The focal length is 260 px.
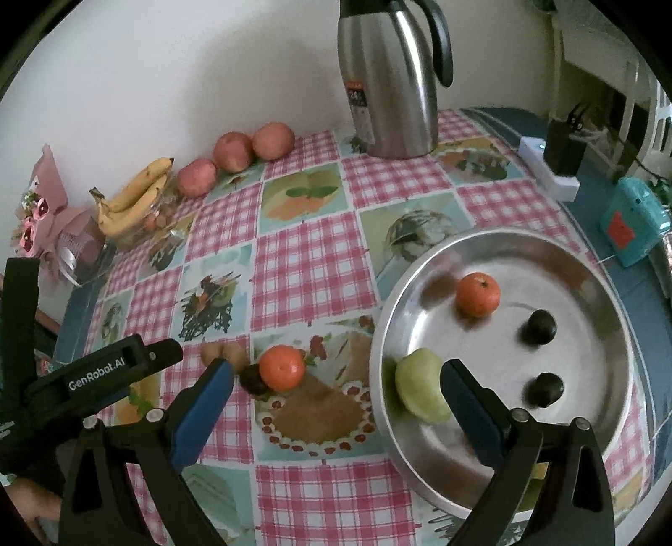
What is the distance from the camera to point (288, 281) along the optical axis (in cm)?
25.4

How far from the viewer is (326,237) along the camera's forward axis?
272 millimetres

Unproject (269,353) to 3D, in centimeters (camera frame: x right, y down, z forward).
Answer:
(-5.0, 4.9, 18.8)

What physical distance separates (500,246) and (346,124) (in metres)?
0.37

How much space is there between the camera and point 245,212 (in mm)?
329

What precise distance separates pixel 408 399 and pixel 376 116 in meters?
0.32

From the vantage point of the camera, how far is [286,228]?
0.967ft

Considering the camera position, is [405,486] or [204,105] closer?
[405,486]

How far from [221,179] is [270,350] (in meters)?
0.38

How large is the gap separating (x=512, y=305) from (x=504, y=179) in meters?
0.18

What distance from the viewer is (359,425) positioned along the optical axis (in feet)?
0.57

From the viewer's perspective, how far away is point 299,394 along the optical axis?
19.6cm

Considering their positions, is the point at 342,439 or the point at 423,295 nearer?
the point at 342,439

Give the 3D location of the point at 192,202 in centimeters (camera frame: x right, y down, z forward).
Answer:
(-26.7, -16.2, 41.1)

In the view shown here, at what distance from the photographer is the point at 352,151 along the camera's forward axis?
1.158ft

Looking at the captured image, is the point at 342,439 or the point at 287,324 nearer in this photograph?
the point at 342,439

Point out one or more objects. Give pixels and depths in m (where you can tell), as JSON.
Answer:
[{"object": "dark plum", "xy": [254, 377], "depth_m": 0.194}, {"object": "steel tray", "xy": [570, 280]}, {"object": "orange", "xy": [282, 366], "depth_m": 0.182}]

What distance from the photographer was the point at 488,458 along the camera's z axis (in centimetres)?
6.1
